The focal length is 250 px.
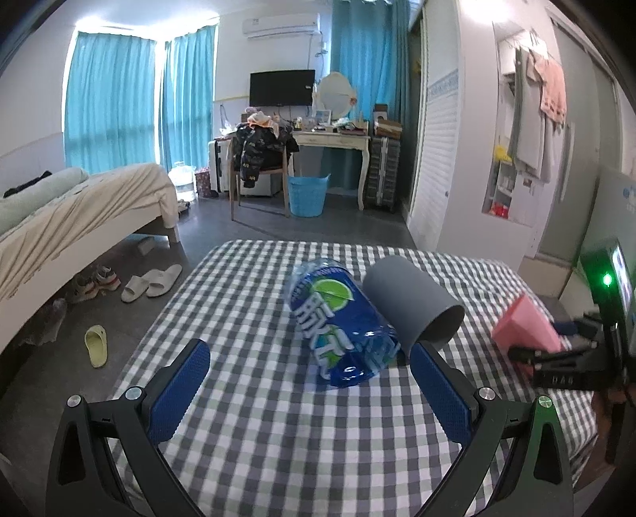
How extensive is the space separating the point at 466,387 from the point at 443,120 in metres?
1.52

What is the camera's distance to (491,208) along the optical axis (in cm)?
95.8

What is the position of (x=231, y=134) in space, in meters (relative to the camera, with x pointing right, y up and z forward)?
(-0.582, 1.031, 1.560)

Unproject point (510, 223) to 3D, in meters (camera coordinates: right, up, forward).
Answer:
(1.070, 0.259, 0.955)

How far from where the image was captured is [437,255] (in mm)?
396

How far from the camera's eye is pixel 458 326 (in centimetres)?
20.9

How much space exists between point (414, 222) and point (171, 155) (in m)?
3.28

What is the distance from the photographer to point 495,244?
1.03m

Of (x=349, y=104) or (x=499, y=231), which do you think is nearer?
(x=499, y=231)

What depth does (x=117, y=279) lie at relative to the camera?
107.5 centimetres

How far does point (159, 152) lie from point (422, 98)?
3.36 metres

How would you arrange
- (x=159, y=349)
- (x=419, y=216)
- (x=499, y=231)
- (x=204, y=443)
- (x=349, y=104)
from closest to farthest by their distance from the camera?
1. (x=204, y=443)
2. (x=159, y=349)
3. (x=499, y=231)
4. (x=419, y=216)
5. (x=349, y=104)

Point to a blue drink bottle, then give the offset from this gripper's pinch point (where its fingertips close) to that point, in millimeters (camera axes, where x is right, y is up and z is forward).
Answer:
(341, 322), offset (23, -1, 42)

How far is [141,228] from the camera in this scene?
137.0 centimetres

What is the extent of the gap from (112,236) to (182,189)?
5.367 ft

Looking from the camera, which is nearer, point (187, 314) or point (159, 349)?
point (159, 349)

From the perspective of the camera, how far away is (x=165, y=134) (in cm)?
265.2

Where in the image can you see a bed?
(59, 222)

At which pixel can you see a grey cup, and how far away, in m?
(413,302), 0.200 m

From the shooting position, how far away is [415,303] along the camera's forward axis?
197 mm
